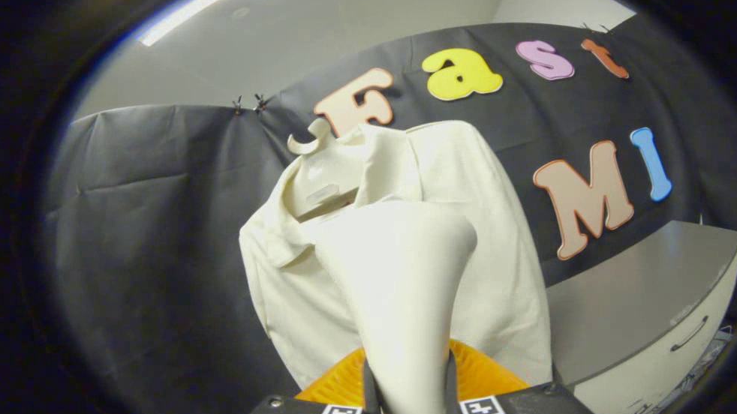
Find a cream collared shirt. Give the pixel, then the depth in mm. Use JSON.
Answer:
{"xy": [496, 258], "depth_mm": 204}

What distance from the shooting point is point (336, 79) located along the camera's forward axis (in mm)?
768

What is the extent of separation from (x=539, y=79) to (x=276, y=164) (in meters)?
0.940

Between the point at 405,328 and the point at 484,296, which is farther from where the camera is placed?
the point at 484,296

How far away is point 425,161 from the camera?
253 millimetres

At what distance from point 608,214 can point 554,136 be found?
1.053 ft

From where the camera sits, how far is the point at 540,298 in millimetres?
188

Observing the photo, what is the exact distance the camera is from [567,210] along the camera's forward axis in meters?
0.500

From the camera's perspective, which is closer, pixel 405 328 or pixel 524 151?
pixel 405 328

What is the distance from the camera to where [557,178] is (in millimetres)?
510

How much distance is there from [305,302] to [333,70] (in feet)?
2.941

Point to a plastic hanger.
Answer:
(312, 139)

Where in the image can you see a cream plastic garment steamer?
(406, 280)

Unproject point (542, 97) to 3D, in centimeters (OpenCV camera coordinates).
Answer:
(51.5, -42.5, 53.6)

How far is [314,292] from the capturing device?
0.979 ft

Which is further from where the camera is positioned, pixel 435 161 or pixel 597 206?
pixel 597 206

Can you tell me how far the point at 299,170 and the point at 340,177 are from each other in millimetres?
74

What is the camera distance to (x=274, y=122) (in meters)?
0.844

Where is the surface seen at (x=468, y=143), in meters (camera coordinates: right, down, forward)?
(0.111, -0.087, 0.253)

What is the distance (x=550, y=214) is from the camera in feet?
1.711
